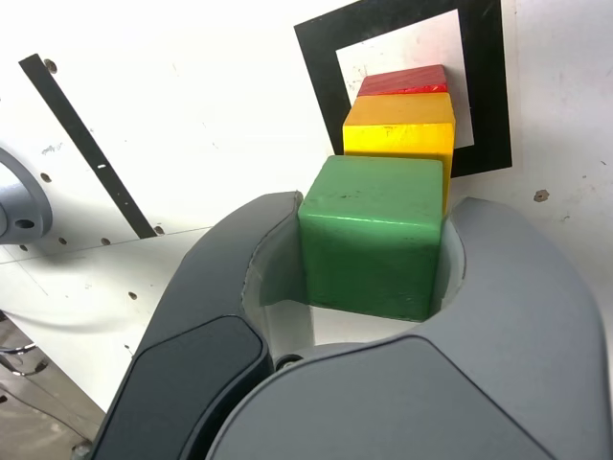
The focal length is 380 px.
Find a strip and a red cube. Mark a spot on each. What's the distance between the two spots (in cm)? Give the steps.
Strip: pixel (85, 144), depth ≈ 27.8 cm
Red cube: pixel (402, 81), depth ≈ 17.7 cm
Gap in the image plane ≈ 21.0 cm
Depth gap = 27.8 - 17.7 = 10.1 cm
Straight-line distance = √(gap in the image plane² + depth gap²) = √(21.0² + 10.1²) = 23.3 cm
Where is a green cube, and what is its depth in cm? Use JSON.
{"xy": [374, 235], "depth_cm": 10.4}
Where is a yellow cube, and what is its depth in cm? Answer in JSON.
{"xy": [398, 134], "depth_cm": 13.3}
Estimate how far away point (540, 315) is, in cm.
6.3
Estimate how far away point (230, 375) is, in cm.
6.5
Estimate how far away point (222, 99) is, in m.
0.231
